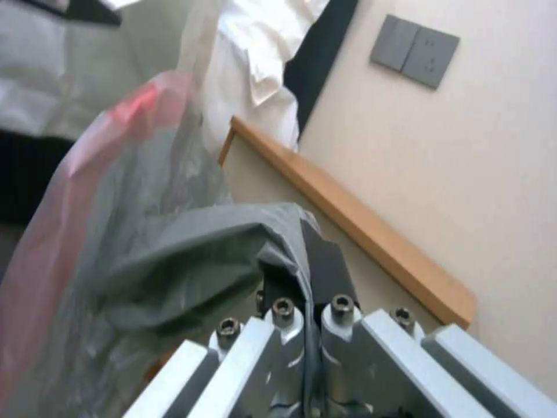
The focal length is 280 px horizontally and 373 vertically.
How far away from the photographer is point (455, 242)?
54.2 cm

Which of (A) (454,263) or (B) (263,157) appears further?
(A) (454,263)

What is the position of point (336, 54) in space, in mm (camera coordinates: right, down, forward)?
(151, -304, 730)

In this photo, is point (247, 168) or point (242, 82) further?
point (242, 82)

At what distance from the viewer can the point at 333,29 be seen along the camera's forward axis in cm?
70.5

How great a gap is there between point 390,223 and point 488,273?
18.9cm

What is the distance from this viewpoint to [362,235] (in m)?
0.307

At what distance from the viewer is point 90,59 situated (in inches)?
12.71

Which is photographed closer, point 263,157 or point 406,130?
point 263,157

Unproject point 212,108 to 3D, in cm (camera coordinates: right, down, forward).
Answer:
(-12.2, -14.2, 52.4)

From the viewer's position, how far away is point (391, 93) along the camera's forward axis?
0.646m

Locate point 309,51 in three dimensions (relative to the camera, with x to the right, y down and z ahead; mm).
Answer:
(78, -298, 706)

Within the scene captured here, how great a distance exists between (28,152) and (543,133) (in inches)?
30.65

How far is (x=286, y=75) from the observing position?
0.711 m

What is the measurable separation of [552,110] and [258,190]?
0.517 meters

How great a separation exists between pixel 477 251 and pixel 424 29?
373mm

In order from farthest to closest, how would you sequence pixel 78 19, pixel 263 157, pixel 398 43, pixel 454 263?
1. pixel 398 43
2. pixel 454 263
3. pixel 263 157
4. pixel 78 19

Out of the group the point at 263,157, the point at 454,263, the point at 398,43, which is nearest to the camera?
the point at 263,157

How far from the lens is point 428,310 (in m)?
0.270

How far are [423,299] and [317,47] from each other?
0.578 meters

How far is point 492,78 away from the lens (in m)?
0.534

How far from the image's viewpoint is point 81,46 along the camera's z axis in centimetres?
31.4

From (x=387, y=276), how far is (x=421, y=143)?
1.266ft
